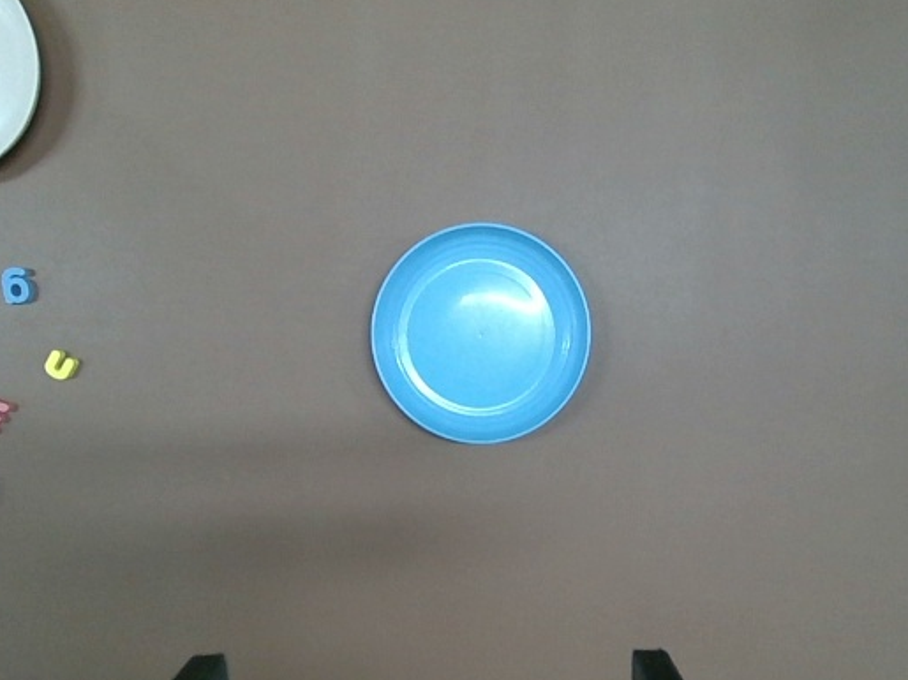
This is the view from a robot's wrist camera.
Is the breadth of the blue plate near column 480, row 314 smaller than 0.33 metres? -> yes
